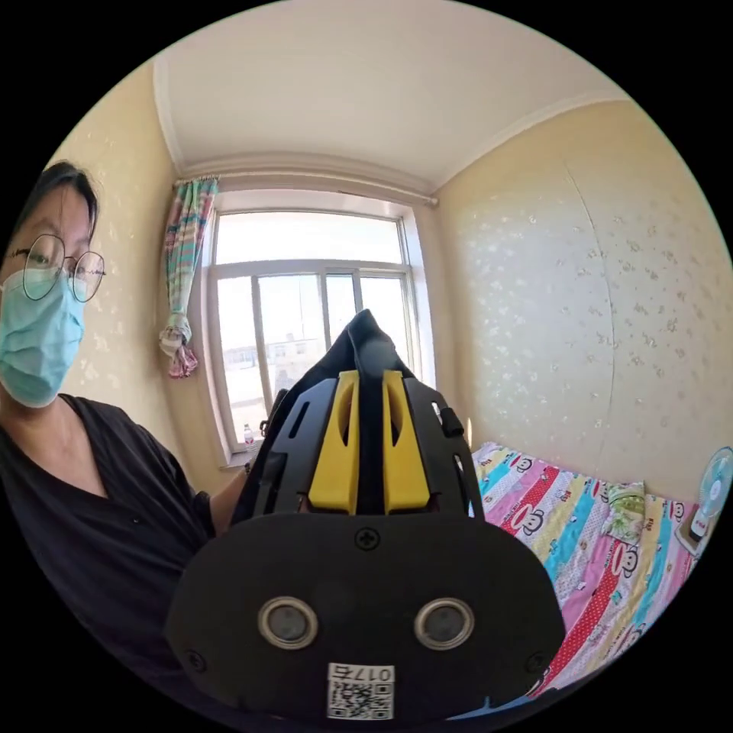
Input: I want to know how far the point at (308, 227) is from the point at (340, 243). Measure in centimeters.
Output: 32.8 centimeters or so.
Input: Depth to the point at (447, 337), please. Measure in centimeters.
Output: The point at (447, 337) sits about 204.0 centimeters away.
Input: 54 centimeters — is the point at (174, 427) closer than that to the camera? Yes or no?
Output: no
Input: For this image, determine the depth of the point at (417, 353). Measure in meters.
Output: The point at (417, 353) sits about 2.152 meters away.
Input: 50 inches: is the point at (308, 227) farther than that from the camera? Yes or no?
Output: yes
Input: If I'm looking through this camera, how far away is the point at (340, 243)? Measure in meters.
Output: Its depth is about 1.786 meters.
